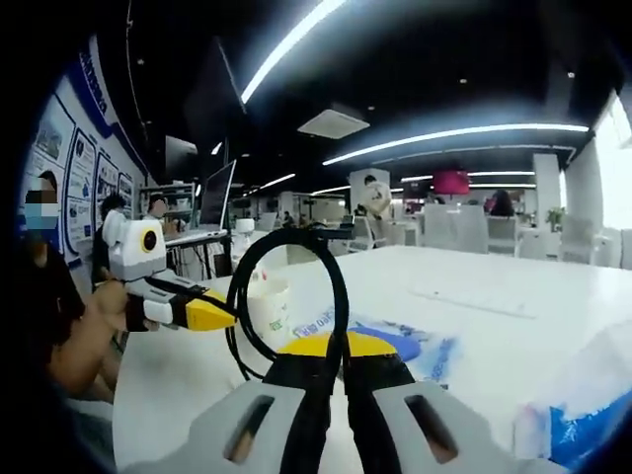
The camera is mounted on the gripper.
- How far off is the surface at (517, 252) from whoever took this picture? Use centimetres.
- 192.9 centimetres.
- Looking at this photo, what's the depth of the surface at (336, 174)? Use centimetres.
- 548.2 centimetres.
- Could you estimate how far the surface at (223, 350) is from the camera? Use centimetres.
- 24.0 centimetres.
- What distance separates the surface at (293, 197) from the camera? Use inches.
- 220.3 inches.
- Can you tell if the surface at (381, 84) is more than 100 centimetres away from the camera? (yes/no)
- Yes.
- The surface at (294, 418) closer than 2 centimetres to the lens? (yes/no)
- No.
